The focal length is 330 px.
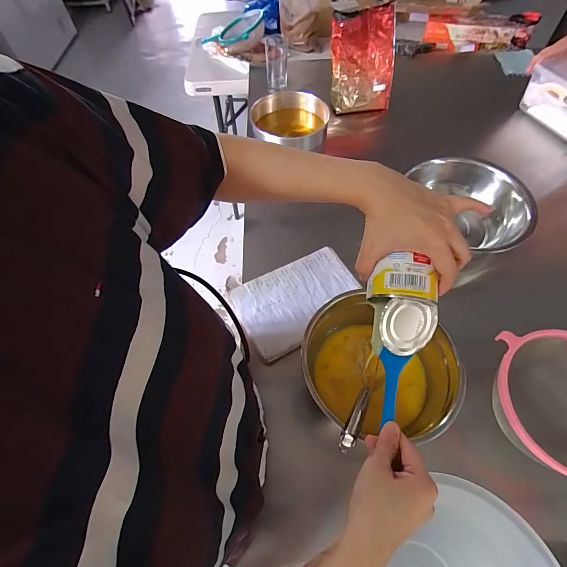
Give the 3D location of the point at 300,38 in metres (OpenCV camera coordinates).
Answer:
(0.063, -0.882, 1.182)

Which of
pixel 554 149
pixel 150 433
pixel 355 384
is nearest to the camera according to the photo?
pixel 150 433

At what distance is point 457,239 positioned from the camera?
1.083 feet

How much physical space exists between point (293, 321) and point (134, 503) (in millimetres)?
405

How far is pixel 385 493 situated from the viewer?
27.9 centimetres

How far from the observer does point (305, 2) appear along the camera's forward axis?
105.8cm

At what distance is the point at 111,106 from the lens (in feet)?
0.849

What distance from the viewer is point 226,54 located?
1.214 metres

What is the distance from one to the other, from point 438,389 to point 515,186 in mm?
437

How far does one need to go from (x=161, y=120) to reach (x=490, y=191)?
0.669 m

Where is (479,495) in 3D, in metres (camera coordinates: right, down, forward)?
(0.223, 0.240, 0.373)

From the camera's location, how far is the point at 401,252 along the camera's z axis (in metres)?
0.335

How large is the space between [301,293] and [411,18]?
1.339 metres

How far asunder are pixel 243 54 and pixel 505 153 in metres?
0.953

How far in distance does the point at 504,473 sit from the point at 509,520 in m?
0.204

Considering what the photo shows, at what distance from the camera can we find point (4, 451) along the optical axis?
0.519 ft

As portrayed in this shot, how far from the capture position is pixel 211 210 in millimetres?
1867

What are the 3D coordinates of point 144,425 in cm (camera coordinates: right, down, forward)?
(-9.2, 9.4, 21.8)

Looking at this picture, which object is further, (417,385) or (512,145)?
(512,145)

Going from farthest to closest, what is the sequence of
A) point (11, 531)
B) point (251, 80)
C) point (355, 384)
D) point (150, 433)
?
point (251, 80), point (355, 384), point (150, 433), point (11, 531)

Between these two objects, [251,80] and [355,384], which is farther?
[251,80]

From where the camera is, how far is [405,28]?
52.33 inches
